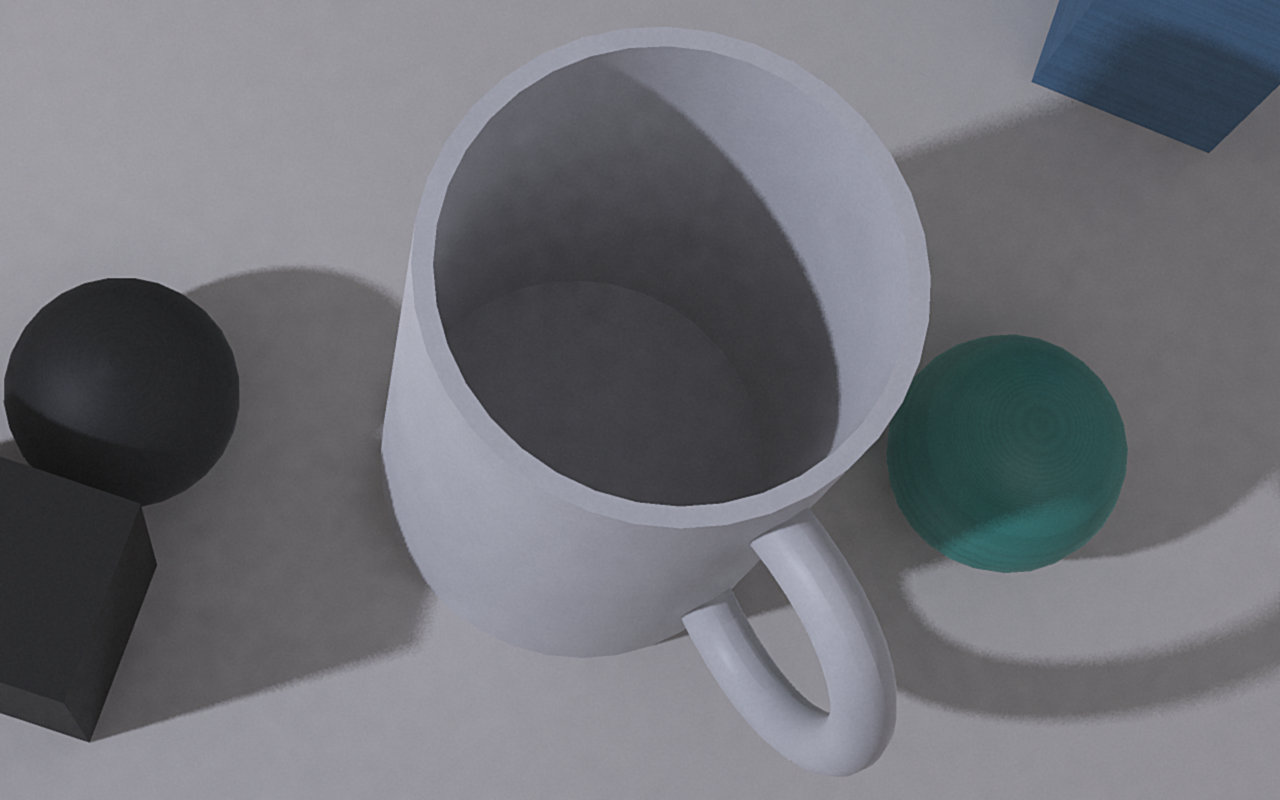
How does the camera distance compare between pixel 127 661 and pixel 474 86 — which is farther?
pixel 474 86

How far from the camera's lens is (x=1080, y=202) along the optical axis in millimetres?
474

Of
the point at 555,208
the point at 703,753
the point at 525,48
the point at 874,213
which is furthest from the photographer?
the point at 525,48

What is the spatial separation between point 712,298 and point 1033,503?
0.068 metres

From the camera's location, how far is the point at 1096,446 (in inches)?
16.51

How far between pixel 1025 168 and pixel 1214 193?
0.126 ft

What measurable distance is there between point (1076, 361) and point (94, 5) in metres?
0.194

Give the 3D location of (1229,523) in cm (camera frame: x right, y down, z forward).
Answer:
(11.2, 2.3, 46.2)

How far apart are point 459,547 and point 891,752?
0.099 metres

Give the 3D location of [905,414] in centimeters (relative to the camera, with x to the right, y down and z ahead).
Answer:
(4.7, 0.3, 42.9)

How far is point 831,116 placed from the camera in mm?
347

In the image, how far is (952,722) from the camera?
1.457ft

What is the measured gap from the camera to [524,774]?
1.414 ft

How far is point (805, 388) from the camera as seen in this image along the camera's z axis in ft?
1.345

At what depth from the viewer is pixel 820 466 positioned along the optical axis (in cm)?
33.3

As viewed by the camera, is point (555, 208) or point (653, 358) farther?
point (653, 358)

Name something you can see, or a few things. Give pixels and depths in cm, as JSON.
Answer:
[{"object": "ball", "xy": [123, 389], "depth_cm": 39.9}]

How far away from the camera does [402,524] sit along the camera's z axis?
1.395 feet
